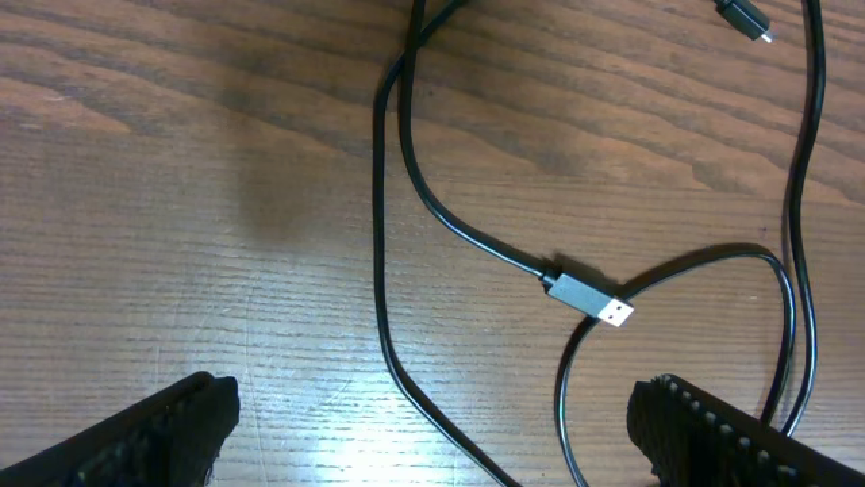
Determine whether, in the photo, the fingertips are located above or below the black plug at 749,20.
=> below
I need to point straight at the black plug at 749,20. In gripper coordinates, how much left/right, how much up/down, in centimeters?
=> 14 centimeters right, 8 centimeters up
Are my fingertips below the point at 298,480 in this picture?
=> no
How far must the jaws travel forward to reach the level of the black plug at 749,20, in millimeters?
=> 148 millimeters
